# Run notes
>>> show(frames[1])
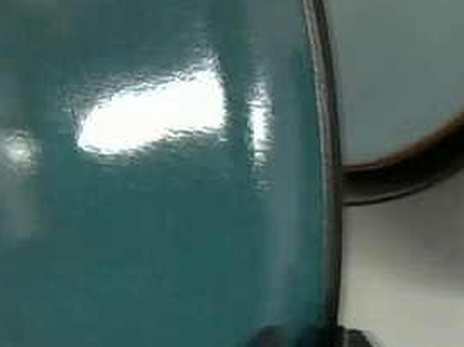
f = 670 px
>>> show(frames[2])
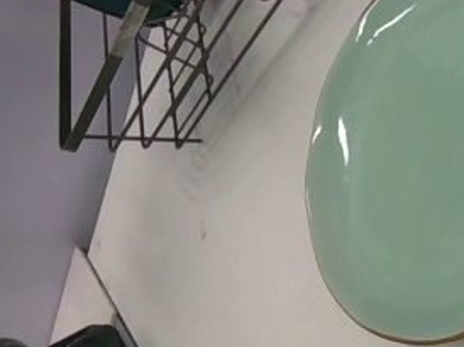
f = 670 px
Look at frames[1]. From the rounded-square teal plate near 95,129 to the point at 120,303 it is 4.9 centimetres.
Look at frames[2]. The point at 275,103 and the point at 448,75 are 17.6 centimetres apart.
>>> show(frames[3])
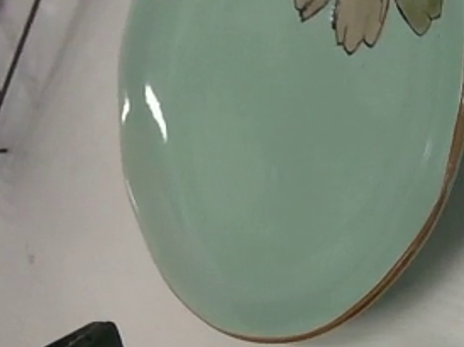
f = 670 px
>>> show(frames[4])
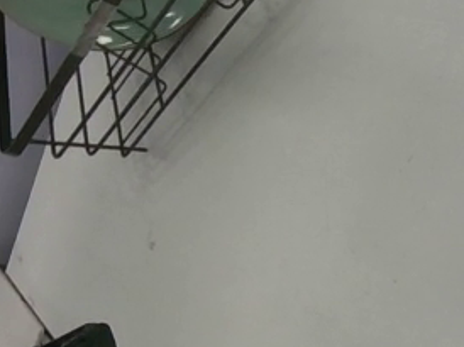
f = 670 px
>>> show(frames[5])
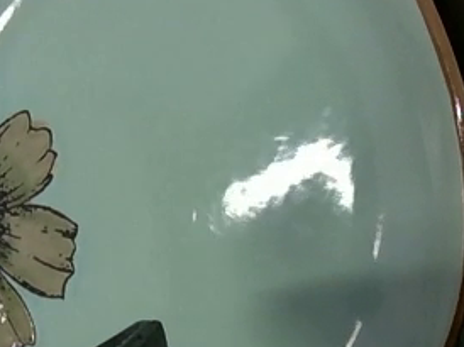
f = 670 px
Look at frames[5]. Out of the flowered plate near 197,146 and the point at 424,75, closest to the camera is the point at 424,75.
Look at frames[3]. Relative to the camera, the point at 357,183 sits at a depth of 24.1 centimetres.
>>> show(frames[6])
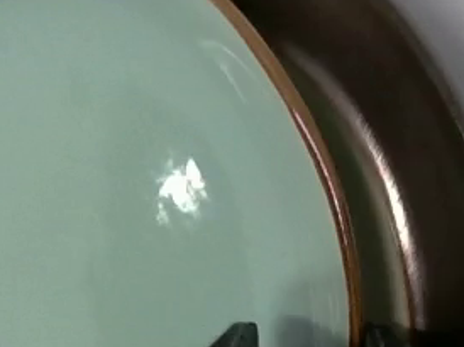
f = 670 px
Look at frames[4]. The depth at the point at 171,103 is 56.6 centimetres.
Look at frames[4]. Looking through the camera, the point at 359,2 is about 41.1 centimetres away.
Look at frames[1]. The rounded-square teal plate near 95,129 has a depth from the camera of 19.4 centimetres.
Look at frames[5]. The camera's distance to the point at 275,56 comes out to 16.9 centimetres.
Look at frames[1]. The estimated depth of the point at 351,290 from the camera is 27.4 centimetres.
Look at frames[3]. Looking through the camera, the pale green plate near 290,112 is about 27.2 centimetres away.
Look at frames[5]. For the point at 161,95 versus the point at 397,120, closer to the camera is the point at 397,120.
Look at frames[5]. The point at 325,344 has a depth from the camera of 16.3 centimetres.
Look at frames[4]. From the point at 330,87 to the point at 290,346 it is 15.8 centimetres.
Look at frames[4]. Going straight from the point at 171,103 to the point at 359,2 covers 20.5 centimetres.
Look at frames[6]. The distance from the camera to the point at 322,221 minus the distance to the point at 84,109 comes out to -4.7 centimetres.
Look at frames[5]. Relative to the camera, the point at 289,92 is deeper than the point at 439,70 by 2.5 centimetres.
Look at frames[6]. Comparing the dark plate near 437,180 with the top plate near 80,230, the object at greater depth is the top plate.
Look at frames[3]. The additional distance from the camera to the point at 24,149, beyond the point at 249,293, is 20.4 centimetres.
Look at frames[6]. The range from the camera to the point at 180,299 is 17.0 centimetres.
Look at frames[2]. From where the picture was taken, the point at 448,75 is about 33.2 centimetres away.
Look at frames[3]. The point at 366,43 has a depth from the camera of 23.7 centimetres.
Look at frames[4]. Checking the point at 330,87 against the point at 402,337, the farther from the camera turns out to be the point at 330,87.
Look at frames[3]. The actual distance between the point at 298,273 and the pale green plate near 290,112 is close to 6.5 centimetres.
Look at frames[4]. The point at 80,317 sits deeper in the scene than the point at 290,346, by 22.2 centimetres.
